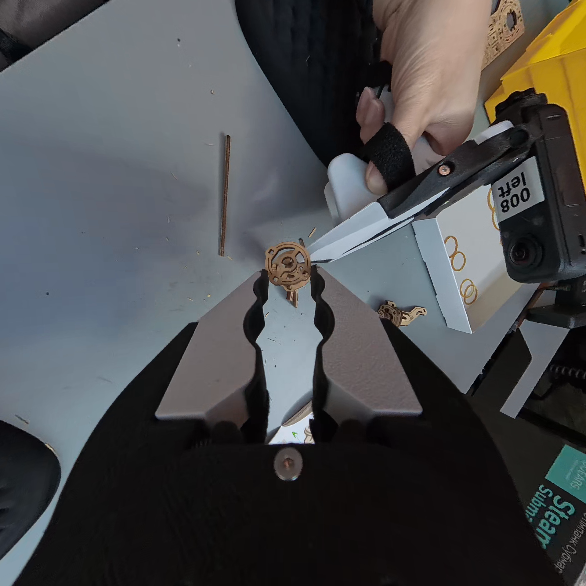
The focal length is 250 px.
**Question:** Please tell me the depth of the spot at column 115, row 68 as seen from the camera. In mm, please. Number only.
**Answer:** 168

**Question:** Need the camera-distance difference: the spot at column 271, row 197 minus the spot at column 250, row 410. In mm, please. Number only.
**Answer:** 150

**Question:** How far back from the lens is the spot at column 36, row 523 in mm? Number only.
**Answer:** 186

